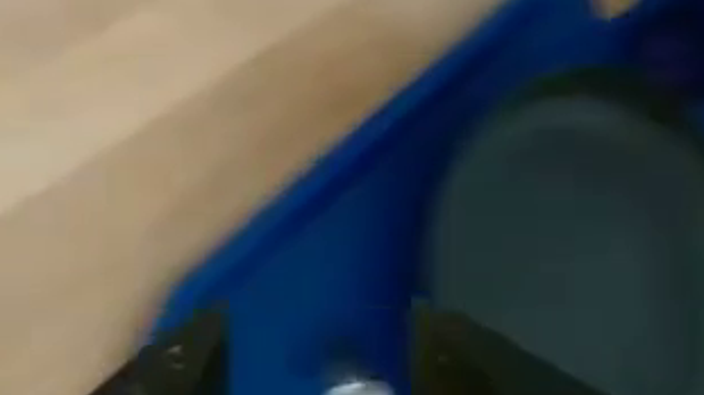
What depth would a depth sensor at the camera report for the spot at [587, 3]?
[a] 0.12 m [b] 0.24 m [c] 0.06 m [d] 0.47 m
d
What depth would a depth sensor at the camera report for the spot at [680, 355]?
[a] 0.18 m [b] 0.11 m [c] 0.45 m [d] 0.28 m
c
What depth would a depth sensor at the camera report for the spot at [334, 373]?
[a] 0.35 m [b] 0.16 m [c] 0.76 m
a
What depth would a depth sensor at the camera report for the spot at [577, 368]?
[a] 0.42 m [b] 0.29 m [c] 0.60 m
a
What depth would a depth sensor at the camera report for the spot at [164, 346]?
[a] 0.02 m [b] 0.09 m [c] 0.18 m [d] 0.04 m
b
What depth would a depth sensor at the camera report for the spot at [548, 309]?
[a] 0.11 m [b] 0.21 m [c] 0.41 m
c
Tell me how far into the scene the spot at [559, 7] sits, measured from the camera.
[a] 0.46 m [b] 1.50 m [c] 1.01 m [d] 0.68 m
a
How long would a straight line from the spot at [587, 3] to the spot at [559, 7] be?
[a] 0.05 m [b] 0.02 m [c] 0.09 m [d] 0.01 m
b
